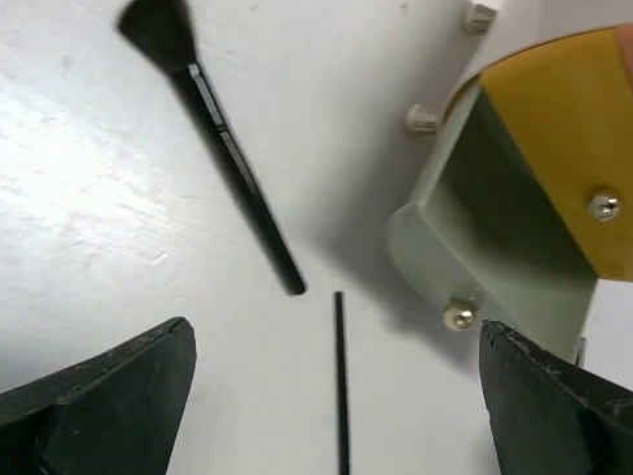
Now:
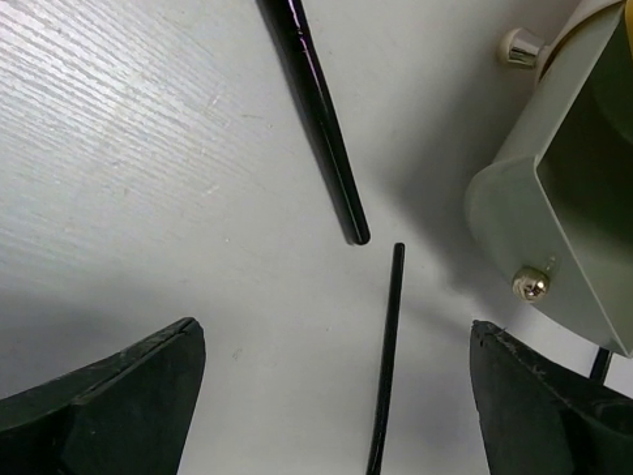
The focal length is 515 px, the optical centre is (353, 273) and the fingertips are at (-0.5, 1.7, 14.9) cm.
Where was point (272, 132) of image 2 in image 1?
[208, 207]
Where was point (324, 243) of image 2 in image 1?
[265, 295]
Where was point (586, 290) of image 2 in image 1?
[505, 313]
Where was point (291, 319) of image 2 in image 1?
[243, 364]
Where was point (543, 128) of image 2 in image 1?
[429, 177]
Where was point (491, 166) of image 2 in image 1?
[396, 213]
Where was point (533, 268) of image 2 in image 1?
[458, 300]
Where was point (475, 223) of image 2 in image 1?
[399, 266]
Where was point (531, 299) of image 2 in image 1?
[461, 327]
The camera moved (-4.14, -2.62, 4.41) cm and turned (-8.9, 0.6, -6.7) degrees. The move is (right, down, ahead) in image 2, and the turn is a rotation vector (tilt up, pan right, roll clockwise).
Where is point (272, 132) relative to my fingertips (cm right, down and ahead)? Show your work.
Match in image 1: (208, 207)
Lens distortion: small
With the camera's turn undone = (208, 207) rotated by (8.9, -0.6, 6.7) degrees = (211, 105)
Disparity in x = 211 − 272 = -61 px
Pixels from centre = 211 − 353 = -142 px
Depth = (focal length × move right − pixels from centre × move ahead) ÷ disparity = (515 × (-4.14) − (-142) × 4.41) ÷ (-61) = (-2132.1 − (-626.22)) ÷ (-61) = -1505.88 ÷ (-61) = 24.7 cm
Right of the camera = (x − centre x) × depth ÷ focal length = (272 − 353) × 24.7 ÷ 515 = -3.9 cm
Down from the camera = (y − centre y) × depth ÷ focal length = (132 − 273) × 24.7 ÷ 515 = -6.8 cm
From the fingertips = (right, down, depth) − fingertips = (-3.9, -6.8, 24.7) − (-0.5, 1.7, 14.9) = (-3.4, -8.5, 9.8) cm
Is that point where the fingertips would close? no
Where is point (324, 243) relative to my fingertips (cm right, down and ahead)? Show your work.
Match in image 1: (265, 295)
Lens distortion: small
With the camera's turn undone = (265, 295) rotated by (8.9, -0.6, 6.7) degrees = (262, 204)
Disparity in x = 262 − 324 = -62 px
Pixels from centre = 262 − 353 = -91 px
Depth = (focal length × move right − pixels from centre × move ahead) ÷ disparity = (515 × (-4.14) − (-91) × 4.41) ÷ (-62) = (-2132.1 − (-401.31)) ÷ (-62) = -1730.79 ÷ (-62) = 27.9 cm
Right of the camera = (x − centre x) × depth ÷ focal length = (324 − 353) × 27.9 ÷ 515 = -1.6 cm
Down from the camera = (y − centre y) × depth ÷ focal length = (243 − 273) × 27.9 ÷ 515 = -1.6 cm
From the fingertips = (right, down, depth) − fingertips = (-1.6, -1.6, 27.9) − (-0.5, 1.7, 14.9) = (-1.1, -3.3, 13.0) cm
Is that point where the fingertips would close? no
